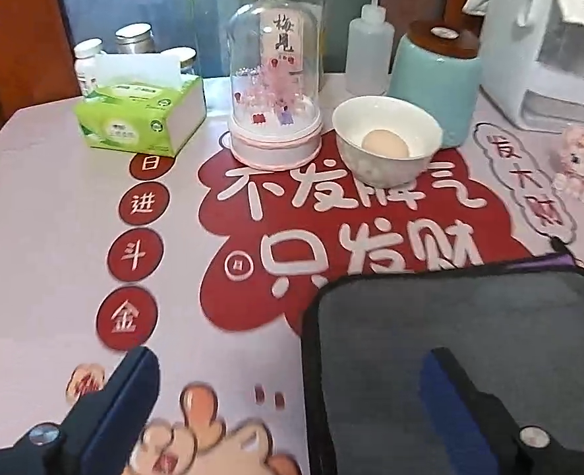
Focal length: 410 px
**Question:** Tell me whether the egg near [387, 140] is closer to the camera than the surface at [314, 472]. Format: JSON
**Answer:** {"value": false}

